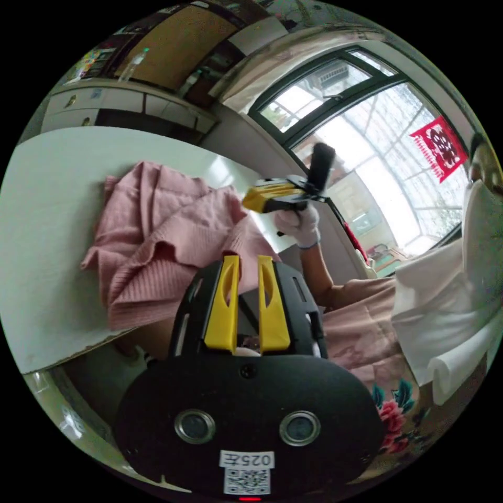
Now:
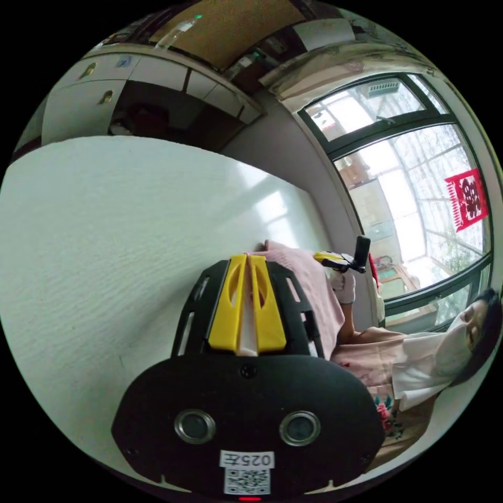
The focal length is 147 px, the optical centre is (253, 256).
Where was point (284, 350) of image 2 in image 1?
on the gripper
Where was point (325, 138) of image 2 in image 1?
[278, 130]
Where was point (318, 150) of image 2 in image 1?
[265, 136]
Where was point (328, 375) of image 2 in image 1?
on the gripper
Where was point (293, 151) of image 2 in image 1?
[244, 145]
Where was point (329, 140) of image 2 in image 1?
[283, 131]
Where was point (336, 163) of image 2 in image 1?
[295, 150]
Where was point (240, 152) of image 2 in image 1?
hidden
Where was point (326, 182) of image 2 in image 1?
[278, 162]
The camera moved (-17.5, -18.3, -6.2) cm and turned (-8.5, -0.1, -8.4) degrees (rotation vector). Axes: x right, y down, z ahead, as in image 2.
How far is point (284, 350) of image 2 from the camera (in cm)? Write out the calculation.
Same point in image 1: it moves with the camera, so can't triangulate
Estimated depth ≈ 6.0 cm
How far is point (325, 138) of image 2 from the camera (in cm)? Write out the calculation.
Same point in image 1: (278, 130)
Lens distortion: too large to triangulate
Estimated depth ≈ 78.8 cm
